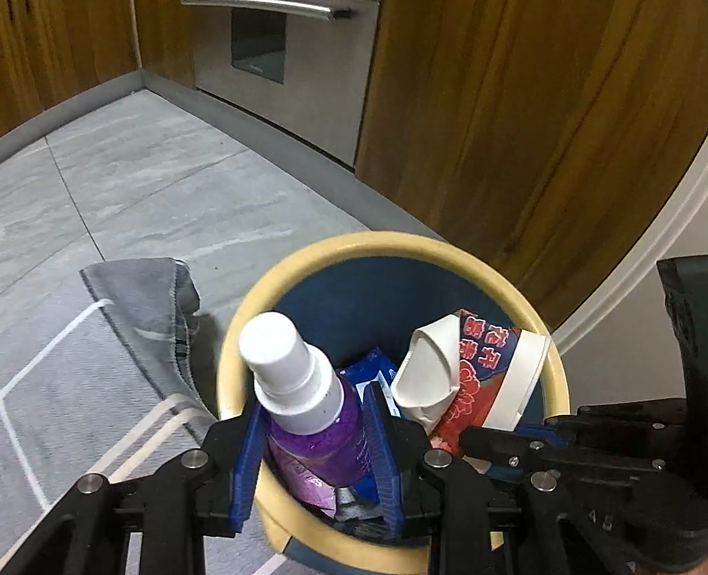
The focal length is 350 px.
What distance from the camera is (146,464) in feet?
0.593

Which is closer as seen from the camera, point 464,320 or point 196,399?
point 464,320

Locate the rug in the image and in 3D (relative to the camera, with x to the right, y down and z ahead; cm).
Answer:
(31, 391), at (-25.6, 8.1, 18.3)

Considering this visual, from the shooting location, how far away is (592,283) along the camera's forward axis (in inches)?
15.90

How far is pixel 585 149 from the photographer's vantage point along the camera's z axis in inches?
12.79

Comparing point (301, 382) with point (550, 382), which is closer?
point (301, 382)

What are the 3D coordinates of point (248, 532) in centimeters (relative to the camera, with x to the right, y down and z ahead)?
(-6.0, 14.9, 16.9)

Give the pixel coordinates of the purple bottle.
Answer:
[318,437]

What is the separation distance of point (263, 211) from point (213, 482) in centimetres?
66.1

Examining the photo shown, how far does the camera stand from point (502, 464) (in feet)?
0.475

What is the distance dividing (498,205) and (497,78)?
176 millimetres

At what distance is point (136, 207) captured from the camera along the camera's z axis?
643 millimetres

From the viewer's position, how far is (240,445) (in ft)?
0.262

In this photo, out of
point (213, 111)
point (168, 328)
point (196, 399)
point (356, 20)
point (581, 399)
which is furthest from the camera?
point (213, 111)

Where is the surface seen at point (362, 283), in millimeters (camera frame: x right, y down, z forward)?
(7, -4, 315)

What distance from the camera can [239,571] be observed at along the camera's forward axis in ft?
0.499

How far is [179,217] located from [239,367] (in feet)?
1.806

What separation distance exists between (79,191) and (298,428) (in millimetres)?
908

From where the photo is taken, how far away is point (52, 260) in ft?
1.717
